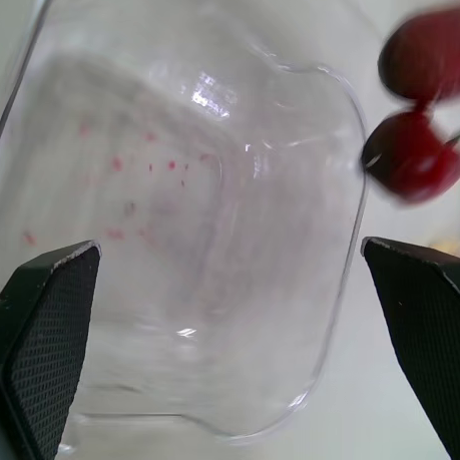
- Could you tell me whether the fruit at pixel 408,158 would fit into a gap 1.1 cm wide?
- Nope.
